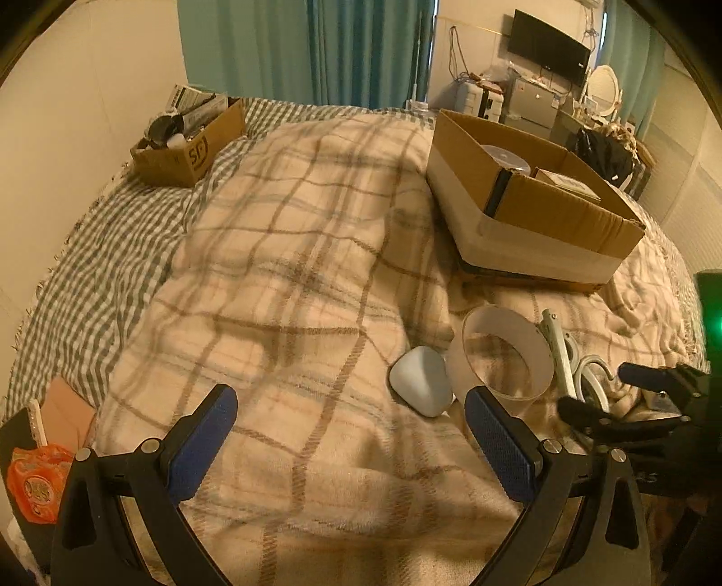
- What's the depth to the spot at pixel <546, 273>?
- 21cm
- Find how much deeper the spot at pixel <389, 181> is than the spot at pixel <362, 477> in this image.
- 16cm
- What's the depth of the spot at pixel <280, 218> in this frame?
- 23cm
- For this image, determine the depth of the spot at pixel <241, 162>.
- 39cm
